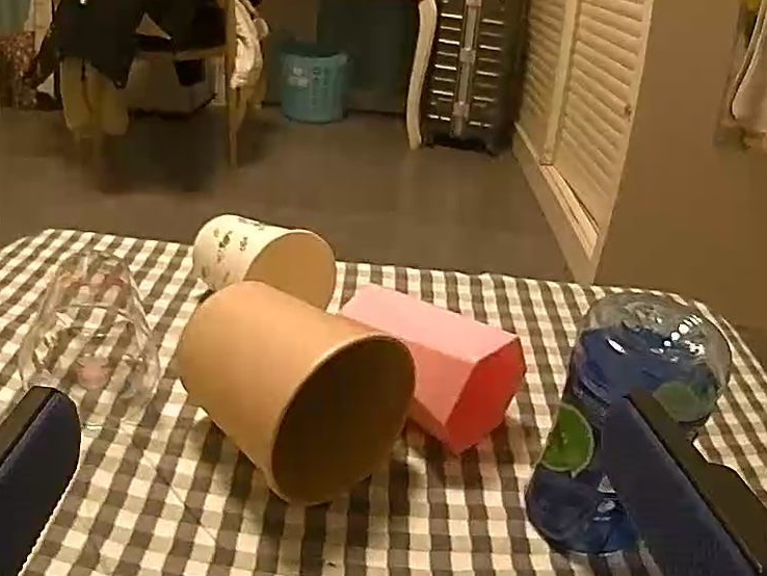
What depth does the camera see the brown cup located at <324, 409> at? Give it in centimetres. About 32.2 cm
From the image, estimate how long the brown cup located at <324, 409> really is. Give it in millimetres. About 117 mm
